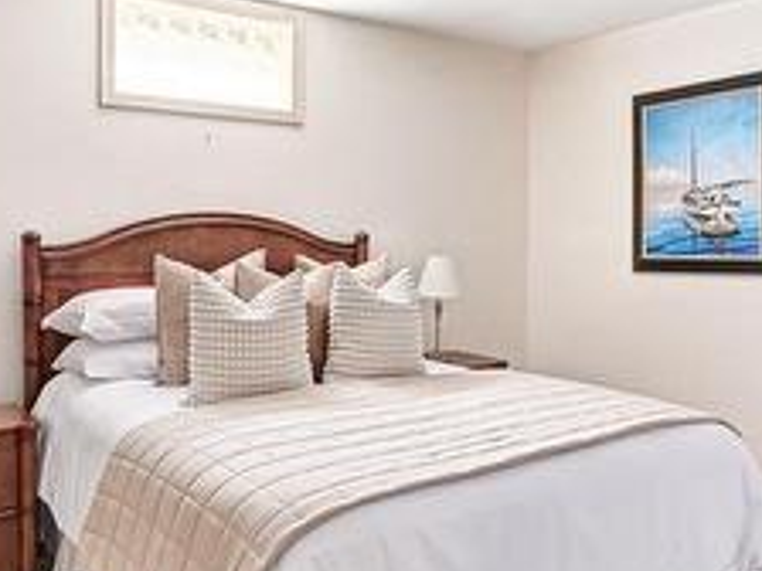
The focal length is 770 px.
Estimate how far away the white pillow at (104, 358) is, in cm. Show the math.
Edge pixels: (55, 360), (157, 360)
True size ≈ 38.2 cm
Size in the image = 157 − 55 = 102 px
Distance = focal length × true size ÷ size in the image = 770 × 38.2 ÷ 102 = 288.4 cm
